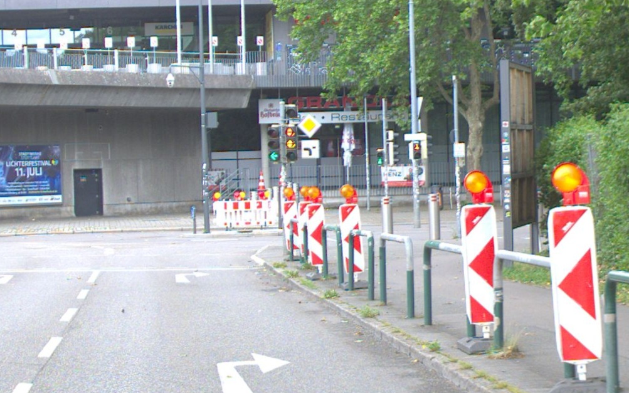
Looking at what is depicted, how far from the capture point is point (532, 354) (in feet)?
58.9

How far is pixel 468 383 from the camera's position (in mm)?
17094

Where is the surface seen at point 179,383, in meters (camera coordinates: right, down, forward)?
(-1.10, 1.51, 17.45)

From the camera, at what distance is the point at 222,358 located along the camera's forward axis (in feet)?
66.2

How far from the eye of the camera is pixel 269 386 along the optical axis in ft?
56.3

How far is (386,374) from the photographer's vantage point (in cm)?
1819

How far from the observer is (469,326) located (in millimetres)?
22181

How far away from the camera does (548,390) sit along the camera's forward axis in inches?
596

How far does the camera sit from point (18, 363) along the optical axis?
64.3 feet

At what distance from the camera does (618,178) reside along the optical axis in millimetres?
31606
